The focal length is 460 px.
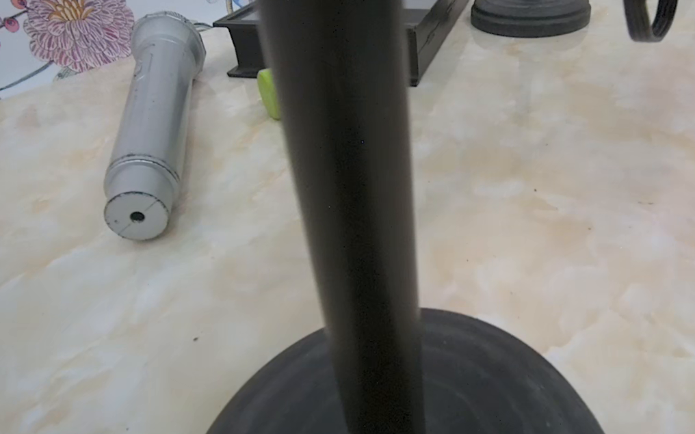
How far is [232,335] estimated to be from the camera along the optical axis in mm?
181

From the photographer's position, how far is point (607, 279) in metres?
0.168

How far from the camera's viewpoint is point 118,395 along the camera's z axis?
0.170m

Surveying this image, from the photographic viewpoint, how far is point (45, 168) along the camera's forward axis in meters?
0.316

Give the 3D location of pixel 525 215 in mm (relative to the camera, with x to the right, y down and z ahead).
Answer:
(84, -1, 206)

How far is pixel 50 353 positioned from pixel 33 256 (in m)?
0.069

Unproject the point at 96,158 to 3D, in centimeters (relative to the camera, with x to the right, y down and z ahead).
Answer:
(-15.1, -3.3, 31.7)

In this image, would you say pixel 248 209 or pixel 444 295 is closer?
pixel 444 295

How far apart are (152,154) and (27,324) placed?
0.085 metres

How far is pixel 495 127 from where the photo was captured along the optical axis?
0.274 meters

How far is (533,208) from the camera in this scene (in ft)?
0.685

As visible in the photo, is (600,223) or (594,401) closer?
(594,401)

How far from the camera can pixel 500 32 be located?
39.8 cm

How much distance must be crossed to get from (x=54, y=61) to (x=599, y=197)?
18.85 inches

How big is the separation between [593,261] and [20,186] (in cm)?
31.2

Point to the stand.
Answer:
[344, 175]

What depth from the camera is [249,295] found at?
0.644 ft

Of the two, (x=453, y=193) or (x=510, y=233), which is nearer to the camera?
(x=510, y=233)
